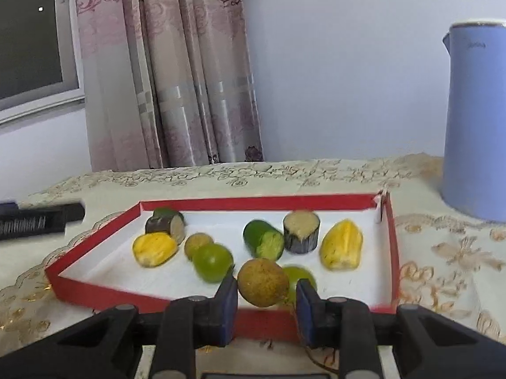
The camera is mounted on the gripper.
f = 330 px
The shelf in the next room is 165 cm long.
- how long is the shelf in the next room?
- The shelf is 165 cm long.
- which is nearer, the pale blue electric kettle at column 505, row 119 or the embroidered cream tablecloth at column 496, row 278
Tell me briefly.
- The embroidered cream tablecloth.
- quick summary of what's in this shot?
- A dark gripper holds a round brownish item in front of a red-rimmed white tray of fruit and vegetable pieces on a patterned tablecloth, with a blue kettle-like container at the right and curtains behind.
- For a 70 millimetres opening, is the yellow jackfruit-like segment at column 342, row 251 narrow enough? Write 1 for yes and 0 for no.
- 1
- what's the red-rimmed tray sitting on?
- a patterned tablecloth
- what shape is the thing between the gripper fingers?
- It's roughly round, like a small ball.
